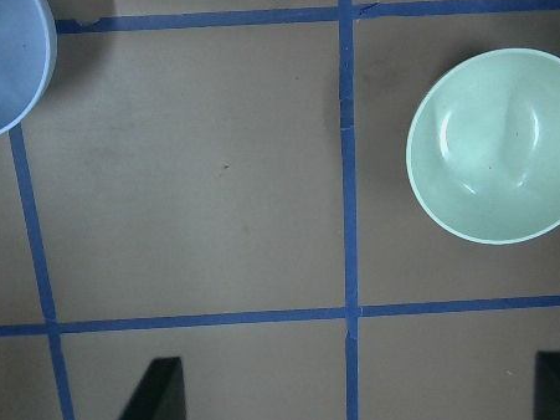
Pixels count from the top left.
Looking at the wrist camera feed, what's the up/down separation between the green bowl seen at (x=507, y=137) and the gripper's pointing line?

up: 4.3 cm

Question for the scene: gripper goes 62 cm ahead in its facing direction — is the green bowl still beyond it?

no

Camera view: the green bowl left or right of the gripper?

right

